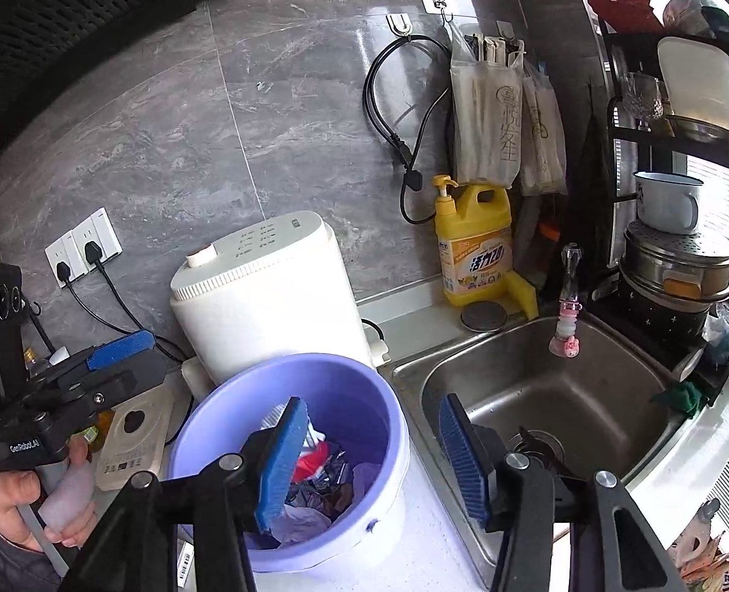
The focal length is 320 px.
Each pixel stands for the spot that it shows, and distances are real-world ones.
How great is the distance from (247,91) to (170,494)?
0.514 metres

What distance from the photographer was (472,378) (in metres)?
0.508

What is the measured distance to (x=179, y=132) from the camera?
1.266 feet

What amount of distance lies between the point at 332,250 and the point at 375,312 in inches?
11.30

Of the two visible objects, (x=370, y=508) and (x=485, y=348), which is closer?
(x=370, y=508)

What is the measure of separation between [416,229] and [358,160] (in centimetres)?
16.4

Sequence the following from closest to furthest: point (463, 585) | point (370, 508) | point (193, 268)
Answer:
point (370, 508)
point (463, 585)
point (193, 268)

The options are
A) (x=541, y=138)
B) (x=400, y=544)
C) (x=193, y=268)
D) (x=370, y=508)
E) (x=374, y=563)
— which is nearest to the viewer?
(x=370, y=508)

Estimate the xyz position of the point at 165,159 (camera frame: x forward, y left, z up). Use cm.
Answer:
(39.6, 31.2, 22.2)

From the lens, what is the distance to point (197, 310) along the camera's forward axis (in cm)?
27.9

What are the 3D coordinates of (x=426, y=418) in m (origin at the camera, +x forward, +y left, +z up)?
(0.399, -0.084, -0.165)

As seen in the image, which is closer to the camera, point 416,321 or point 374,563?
point 374,563

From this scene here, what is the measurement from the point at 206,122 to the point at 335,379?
42.6 cm

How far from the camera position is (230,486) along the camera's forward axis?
0.063 meters

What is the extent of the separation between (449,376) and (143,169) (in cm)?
60.2

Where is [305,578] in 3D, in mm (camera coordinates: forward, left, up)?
(225, 63, -287)

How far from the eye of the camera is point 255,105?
40.6 cm

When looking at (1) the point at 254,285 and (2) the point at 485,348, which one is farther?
(2) the point at 485,348

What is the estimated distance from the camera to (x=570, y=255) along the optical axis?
437mm

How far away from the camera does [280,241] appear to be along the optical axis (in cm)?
31.2

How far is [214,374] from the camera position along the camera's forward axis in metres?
0.322

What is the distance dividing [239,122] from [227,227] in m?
0.172

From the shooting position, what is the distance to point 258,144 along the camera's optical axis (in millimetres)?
434
